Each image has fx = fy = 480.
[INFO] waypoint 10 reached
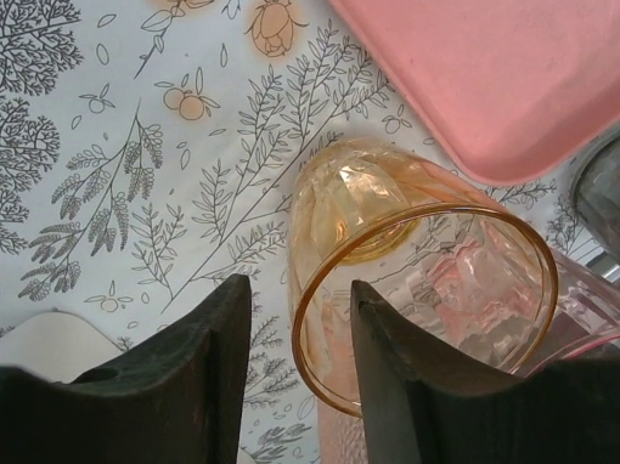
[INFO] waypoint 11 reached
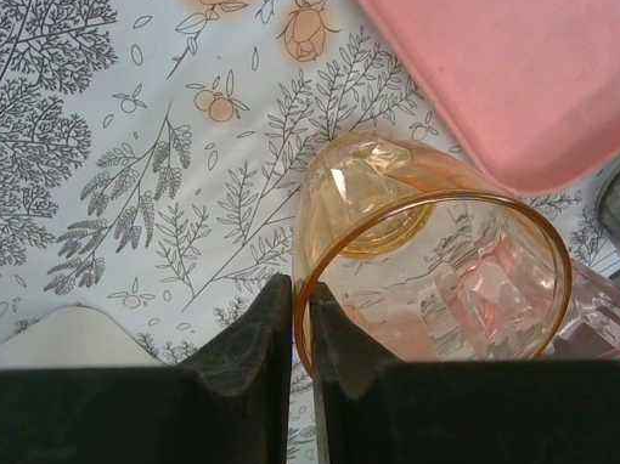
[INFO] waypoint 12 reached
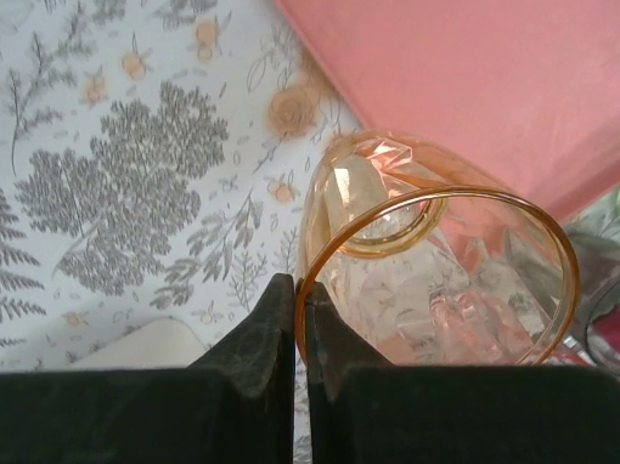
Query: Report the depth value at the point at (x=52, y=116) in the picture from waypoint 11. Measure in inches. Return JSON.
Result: {"result_in": 7.3}
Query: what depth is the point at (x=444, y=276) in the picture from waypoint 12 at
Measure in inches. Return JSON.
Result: {"result_in": 7.8}
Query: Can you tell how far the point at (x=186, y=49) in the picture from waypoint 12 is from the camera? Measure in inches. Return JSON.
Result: {"result_in": 10.9}
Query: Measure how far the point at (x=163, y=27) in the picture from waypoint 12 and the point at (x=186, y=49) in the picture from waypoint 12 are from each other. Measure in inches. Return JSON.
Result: {"result_in": 0.7}
